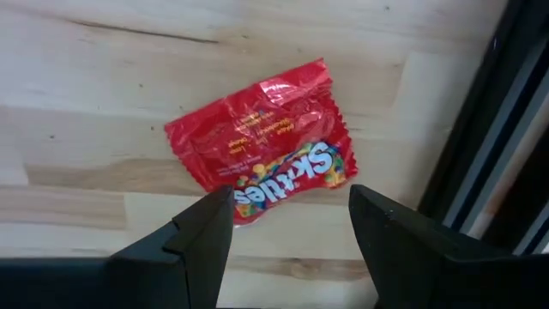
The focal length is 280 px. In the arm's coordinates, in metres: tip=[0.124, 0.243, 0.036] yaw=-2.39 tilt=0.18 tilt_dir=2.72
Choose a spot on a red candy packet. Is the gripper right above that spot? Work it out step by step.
Red candy packet: pixel (263, 142)
Going straight down, the gripper lands at: (290, 163)
Gap right in the image ≈ -0.012 m
Gap up in the image ≈ 0.009 m
Image right, in the arm's axes = (cos(yaw), sin(yaw)) = (cos(-2.39), sin(-2.39)) = (-0.731, -0.683)
Image up, in the arm's axes = (-sin(yaw), cos(yaw)) = (0.683, -0.731)
Move = gap right * image right + gap up * image up = -0.012 * (-0.731, -0.683) + 0.009 * (0.683, -0.731) = (0.015, 0.002) m
New position = tip + move = (0.124, 0.243) + (0.015, 0.002) = (0.139, 0.245) m
Length of the move = sqrt(0.015^2 + 0.002^2) = 0.015 m
Lined up (within 0.02 m)? 0.015 < 0.02, so yes
